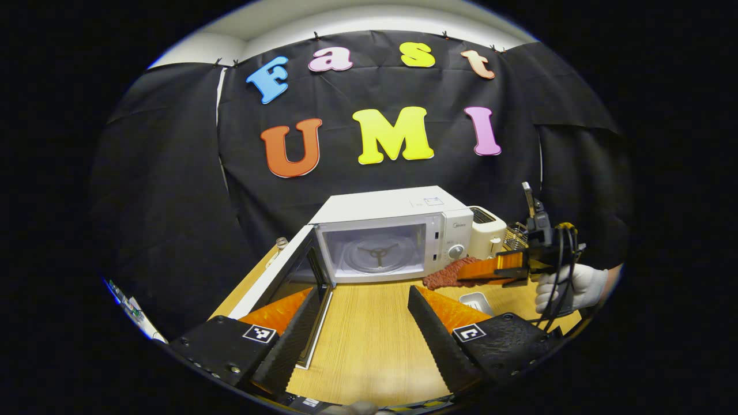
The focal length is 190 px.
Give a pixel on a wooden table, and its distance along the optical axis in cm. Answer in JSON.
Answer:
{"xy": [369, 323], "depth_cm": 36.2}

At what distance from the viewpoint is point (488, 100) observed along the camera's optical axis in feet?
2.068

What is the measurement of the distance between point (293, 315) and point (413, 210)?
1.233 ft

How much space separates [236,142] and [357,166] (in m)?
0.636

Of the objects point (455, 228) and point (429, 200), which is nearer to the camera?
point (455, 228)

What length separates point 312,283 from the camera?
399mm

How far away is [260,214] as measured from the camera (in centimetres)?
81.9

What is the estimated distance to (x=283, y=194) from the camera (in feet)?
2.608

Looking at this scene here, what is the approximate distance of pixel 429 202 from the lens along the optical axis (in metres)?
0.471

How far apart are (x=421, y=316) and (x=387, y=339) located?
1.012 ft

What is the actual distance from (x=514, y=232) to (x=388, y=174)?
0.596 meters

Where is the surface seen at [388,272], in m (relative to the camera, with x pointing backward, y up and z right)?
(-0.493, -0.202, 0.059)

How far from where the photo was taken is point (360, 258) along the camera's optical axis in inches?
22.76

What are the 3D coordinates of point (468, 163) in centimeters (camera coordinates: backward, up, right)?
(-74.9, 24.9, 47.4)

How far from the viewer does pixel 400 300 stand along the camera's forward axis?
1.407ft

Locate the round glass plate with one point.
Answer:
[377,256]

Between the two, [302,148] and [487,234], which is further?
[302,148]

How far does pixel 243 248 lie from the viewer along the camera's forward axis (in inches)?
31.23

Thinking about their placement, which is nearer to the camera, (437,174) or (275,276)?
(275,276)
